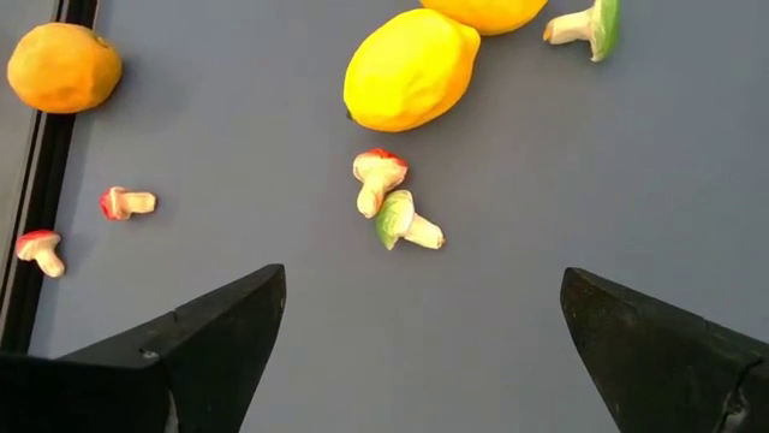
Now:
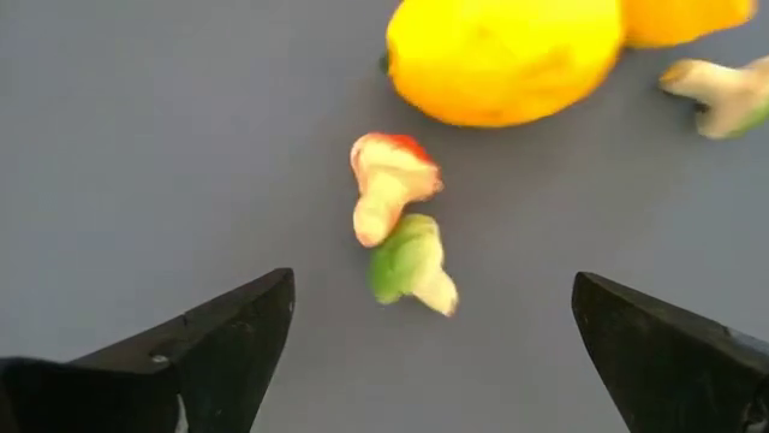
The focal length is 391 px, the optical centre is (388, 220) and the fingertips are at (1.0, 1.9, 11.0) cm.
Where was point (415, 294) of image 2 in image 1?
[407, 239]
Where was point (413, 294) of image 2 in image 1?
[407, 239]
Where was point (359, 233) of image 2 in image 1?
[362, 211]
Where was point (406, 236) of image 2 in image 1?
[387, 204]
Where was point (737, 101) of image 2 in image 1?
[590, 31]
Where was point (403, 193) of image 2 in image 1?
[382, 180]
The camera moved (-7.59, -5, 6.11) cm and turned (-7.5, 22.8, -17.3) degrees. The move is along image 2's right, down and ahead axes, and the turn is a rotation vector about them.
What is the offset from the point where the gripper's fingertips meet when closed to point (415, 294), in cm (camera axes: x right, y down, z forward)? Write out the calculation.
Match in image 1: (407, 239)
Lens distortion: small
Corrected for the turn = (407, 239) rotated by (7.5, -22.8, 17.3) degrees = (249, 168)
Disparity in x = 249 - 415 = -166 px
Pixels from centre = 249 - 388 = -139 px
Depth = (focal length × move right - pixels from centre × move ahead) / disparity = (391 × (-7.59) - (-139) × 6.11) / (-166) = (-2967.69 - (-849.29)) / (-166) = -2118.4 / (-166) = 12.8 cm
Right of the camera = (x - centre x) × depth / focal length = (415 - 388) × 12.8 / 391 = 0.9 cm
Down from the camera = (y - centre y) × depth / focal length = (294 - 220) × 12.8 / 391 = 2.4 cm
Offset = (right, down, depth) - fingertips = (0.9, 2.4, 12.8) - (1.0, 1.9, 11.0) = (-0.1, 0.5, 1.8) cm
If I closed now, would that point be between the fingertips? no
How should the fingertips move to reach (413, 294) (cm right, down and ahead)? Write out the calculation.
Match in image 1: (407, 239)
Lens distortion: small
Corrected for the turn = (407, 239) rotated by (7.5, -22.8, 17.3) degrees = (249, 168)
Disparity in x = 249 - 413 = -164 px
Pixels from centre = 249 - 388 = -139 px
Depth = (focal length × move right - pixels from centre × move ahead) / disparity = (391 × (-7.59) - (-139) × 6.11) / (-164) = (-2967.69 - (-849.29)) / (-164) = -2118.4 / (-164) = 12.9 cm
Right of the camera = (x - centre x) × depth / focal length = (413 - 388) × 12.9 / 391 = 0.8 cm
Down from the camera = (y - centre y) × depth / focal length = (294 - 220) × 12.9 / 391 = 2.4 cm
Offset = (right, down, depth) - fingertips = (0.8, 2.4, 12.9) - (1.0, 1.9, 11.0) = (-0.2, 0.5, 1.9) cm
If I closed now, would that point be between the fingertips? no
